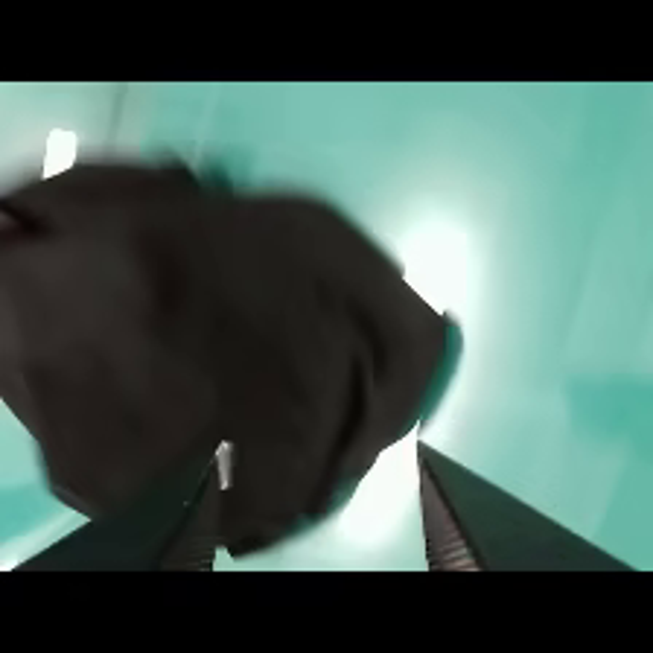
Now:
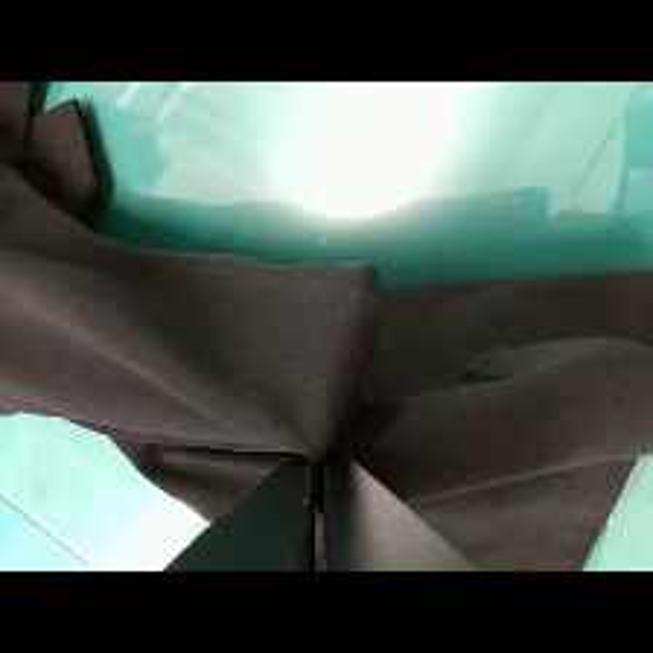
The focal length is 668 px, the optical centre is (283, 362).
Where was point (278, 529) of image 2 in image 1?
on the gripper
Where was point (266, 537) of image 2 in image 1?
on the gripper
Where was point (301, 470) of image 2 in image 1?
on the gripper
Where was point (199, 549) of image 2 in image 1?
on the gripper
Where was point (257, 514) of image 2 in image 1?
on the gripper
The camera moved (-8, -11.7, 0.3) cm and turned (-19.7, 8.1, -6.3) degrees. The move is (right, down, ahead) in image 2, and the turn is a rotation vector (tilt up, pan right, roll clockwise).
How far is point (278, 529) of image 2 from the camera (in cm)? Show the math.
Same point in image 1: it moves with the camera, so can't triangulate
Estimated depth ≈ 11.7 cm
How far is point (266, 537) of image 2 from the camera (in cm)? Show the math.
Same point in image 1: it moves with the camera, so can't triangulate
Estimated depth ≈ 11.4 cm
